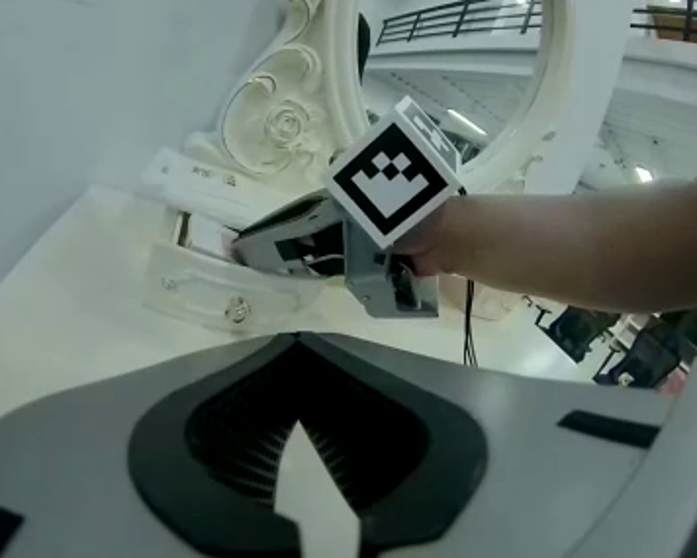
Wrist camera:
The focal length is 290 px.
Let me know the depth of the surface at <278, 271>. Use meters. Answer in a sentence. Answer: The surface at <278, 271> lies at roughly 0.264 m from the camera.
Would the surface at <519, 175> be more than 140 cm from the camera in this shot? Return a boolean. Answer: False
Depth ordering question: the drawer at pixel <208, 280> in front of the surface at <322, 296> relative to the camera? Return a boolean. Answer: True
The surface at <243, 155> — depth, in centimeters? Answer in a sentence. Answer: In camera coordinates, the surface at <243, 155> has a depth of 36.1 cm.
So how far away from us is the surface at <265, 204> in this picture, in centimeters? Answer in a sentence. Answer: The range from the camera to the surface at <265, 204> is 34.5 cm.
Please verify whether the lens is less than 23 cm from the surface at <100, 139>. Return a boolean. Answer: False
